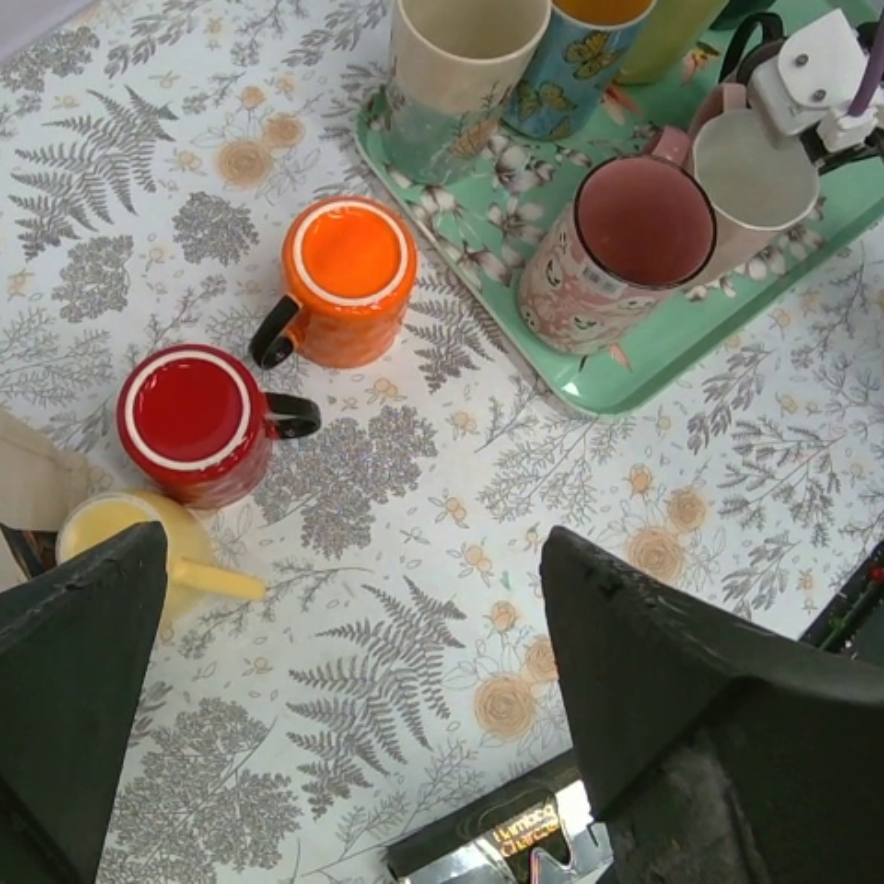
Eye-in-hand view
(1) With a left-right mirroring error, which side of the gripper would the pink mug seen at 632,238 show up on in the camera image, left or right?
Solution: Left
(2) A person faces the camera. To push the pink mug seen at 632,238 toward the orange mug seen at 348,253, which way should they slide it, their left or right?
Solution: Right
